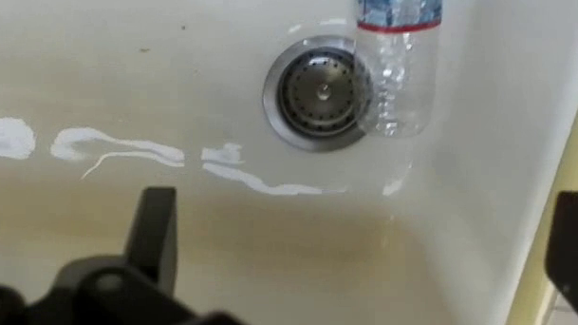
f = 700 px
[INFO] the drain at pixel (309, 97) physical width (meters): 0.085
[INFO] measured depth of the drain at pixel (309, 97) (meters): 0.627
